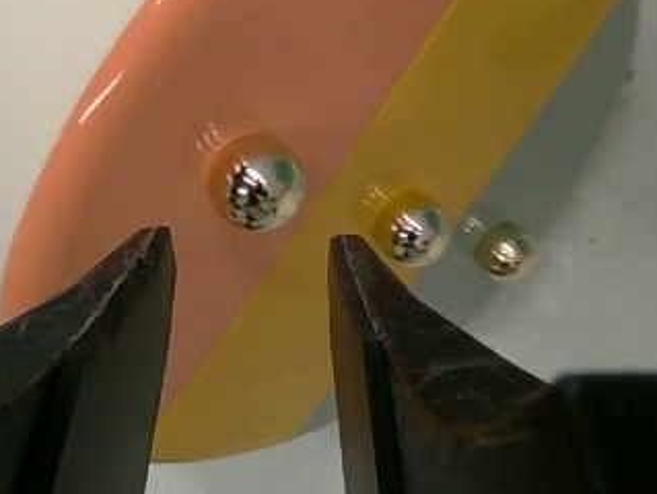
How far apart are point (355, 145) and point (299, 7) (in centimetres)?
5.3

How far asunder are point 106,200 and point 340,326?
78mm

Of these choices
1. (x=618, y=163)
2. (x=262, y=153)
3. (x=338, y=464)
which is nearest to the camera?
(x=262, y=153)

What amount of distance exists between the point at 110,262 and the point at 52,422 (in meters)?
0.049

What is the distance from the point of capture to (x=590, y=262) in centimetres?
35.7

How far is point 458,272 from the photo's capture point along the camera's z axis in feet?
1.055

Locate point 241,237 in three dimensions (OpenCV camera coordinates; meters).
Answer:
(-0.023, -0.003, 0.215)

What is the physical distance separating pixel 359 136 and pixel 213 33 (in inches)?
2.49

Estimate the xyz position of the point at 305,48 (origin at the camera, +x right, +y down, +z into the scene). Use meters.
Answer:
(-0.005, -0.046, 0.186)

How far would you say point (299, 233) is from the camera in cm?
23.2

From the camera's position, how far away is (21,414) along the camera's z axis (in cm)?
7.0

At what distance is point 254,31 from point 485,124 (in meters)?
0.106

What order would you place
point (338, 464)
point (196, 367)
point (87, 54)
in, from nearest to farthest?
point (87, 54), point (196, 367), point (338, 464)

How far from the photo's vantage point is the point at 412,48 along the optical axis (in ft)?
0.688

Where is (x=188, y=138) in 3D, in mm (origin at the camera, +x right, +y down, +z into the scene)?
(-32, -25, 182)

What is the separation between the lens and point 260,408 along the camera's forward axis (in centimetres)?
28.5

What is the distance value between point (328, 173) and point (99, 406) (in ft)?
0.435

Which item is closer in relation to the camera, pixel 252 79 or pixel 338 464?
pixel 252 79

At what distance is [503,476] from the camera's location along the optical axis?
0.158 ft

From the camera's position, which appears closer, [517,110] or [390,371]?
[390,371]

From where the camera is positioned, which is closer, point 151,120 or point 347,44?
point 151,120

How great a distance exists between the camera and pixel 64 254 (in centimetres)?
18.1

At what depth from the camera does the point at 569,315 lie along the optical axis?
360 mm
